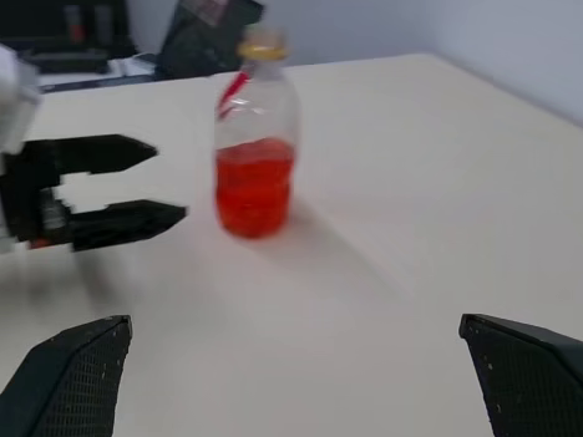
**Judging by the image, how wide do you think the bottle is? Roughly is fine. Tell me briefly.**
roughly 6 cm

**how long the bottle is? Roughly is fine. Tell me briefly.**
About 16 cm, I think.

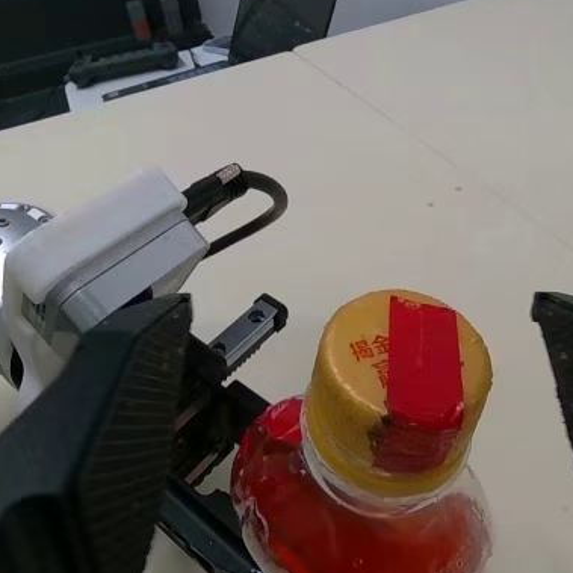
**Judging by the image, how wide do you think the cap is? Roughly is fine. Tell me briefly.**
roughly 3 cm

